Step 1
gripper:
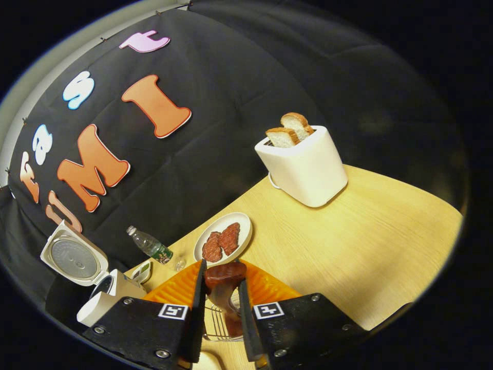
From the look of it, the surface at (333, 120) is 60.1 centimetres from the camera.
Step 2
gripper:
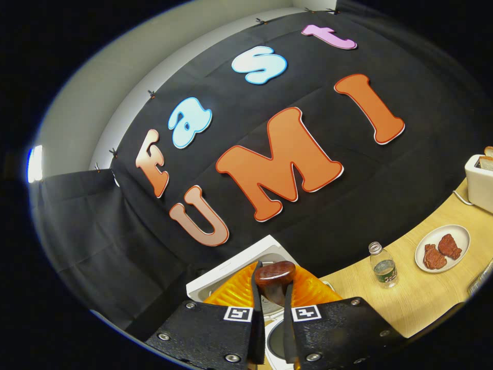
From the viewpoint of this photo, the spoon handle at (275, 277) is 9.6 centimetres away.
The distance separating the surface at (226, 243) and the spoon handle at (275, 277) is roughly 67.3 centimetres.
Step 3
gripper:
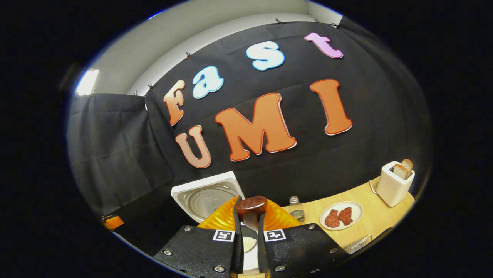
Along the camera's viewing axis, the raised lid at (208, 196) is 36.3 centimetres out.
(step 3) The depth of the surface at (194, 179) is 93.4 centimetres.
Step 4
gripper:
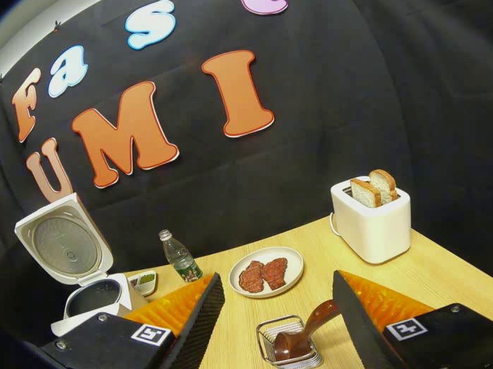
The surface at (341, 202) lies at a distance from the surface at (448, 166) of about 47.3 centimetres.
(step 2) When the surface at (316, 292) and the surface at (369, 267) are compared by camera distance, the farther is the surface at (369, 267).
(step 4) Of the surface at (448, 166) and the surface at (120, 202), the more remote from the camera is the surface at (120, 202).
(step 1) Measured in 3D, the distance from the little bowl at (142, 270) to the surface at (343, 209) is 79.6 centimetres.
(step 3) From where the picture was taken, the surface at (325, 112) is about 51.1 centimetres away.
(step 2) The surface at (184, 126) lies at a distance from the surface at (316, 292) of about 77.1 centimetres.
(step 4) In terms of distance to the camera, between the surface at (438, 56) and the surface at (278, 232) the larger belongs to the surface at (278, 232).
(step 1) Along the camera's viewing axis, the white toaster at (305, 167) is 29.5 centimetres out.
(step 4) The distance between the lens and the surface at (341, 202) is 50.6 centimetres.
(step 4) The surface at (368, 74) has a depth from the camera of 63.5 centimetres.
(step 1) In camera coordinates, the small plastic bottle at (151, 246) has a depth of 40.1 centimetres.
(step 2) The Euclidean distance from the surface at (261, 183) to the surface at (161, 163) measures 53.1 centimetres.
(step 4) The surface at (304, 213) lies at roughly 79.5 centimetres from the camera.
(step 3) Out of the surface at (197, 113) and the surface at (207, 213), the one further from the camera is the surface at (197, 113).
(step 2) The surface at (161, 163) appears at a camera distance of 75.0 centimetres.
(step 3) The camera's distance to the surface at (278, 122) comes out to 58.5 centimetres.
